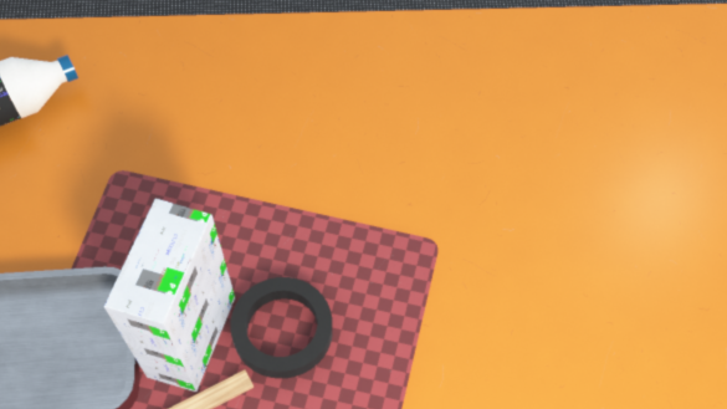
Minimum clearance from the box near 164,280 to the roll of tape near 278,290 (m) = 0.009
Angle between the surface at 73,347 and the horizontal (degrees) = 0
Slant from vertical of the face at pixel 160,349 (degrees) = 0
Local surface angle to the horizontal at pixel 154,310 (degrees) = 0
